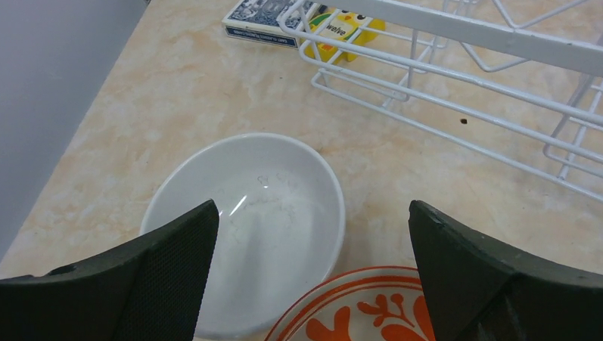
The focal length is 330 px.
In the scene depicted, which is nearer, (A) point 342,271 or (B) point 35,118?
(A) point 342,271

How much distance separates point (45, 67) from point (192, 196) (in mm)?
280

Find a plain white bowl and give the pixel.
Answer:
(267, 175)

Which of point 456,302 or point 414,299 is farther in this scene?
point 414,299

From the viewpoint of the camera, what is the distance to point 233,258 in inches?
8.01

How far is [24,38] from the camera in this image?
330mm

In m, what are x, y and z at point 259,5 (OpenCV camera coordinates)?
(-0.043, -0.168, 0.332)

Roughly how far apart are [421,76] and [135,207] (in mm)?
249

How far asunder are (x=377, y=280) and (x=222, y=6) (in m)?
0.36

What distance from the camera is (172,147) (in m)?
0.28

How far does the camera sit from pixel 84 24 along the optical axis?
1.285 feet

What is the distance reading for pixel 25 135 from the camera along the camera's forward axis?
0.33 metres

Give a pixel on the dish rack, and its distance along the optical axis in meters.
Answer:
[478, 32], 0.118 meters

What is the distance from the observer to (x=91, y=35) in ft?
1.31

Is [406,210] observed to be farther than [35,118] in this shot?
No

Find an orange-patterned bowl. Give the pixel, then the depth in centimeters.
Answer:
[350,310], 13.8 centimeters

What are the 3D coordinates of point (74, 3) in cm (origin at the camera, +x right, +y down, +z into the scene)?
(-26.3, -19.4, 38.2)

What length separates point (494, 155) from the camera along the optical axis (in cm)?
21.1

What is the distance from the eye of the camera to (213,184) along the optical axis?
20.4 centimetres

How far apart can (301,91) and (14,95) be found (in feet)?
0.91
